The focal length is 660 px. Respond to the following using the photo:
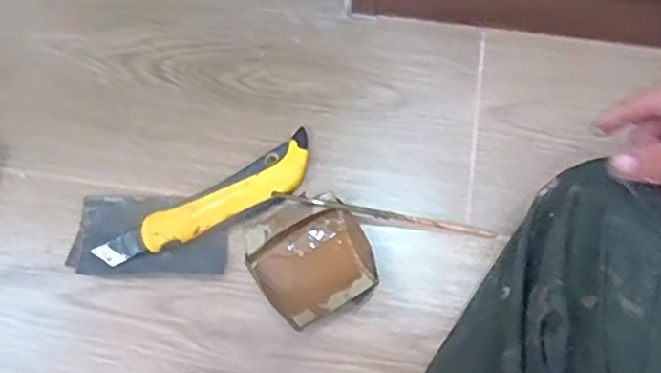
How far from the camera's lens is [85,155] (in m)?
0.544

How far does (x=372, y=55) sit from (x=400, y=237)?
0.159m

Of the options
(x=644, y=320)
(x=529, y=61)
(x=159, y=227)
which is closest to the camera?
(x=644, y=320)

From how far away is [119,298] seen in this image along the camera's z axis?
51.5 cm

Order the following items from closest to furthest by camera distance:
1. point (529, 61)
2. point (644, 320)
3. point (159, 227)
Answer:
point (644, 320) → point (159, 227) → point (529, 61)

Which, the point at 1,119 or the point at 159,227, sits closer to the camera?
the point at 159,227

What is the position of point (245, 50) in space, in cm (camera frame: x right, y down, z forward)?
(-7.3, -11.7, 56.4)

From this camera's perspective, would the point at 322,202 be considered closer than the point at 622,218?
No

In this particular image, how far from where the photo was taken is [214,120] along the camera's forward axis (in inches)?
21.75

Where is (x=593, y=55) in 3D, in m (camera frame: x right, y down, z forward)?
(0.221, -0.110, 0.553)

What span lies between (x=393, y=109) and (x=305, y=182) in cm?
9.8

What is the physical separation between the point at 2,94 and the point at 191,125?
16.7cm

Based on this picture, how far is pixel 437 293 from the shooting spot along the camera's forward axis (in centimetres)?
51.6

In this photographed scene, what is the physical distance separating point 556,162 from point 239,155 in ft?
0.850

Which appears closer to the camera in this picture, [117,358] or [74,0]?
[117,358]

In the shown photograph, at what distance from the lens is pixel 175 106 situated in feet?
1.819

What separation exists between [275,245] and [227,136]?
0.341 feet

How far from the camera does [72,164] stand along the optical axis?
1.783 ft

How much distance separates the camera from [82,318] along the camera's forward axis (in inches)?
20.20

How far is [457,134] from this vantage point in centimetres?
54.8

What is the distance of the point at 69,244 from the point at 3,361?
3.95 inches

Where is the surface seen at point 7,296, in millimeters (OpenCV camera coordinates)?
(-256, 86, 520)

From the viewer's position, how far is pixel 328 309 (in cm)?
48.1
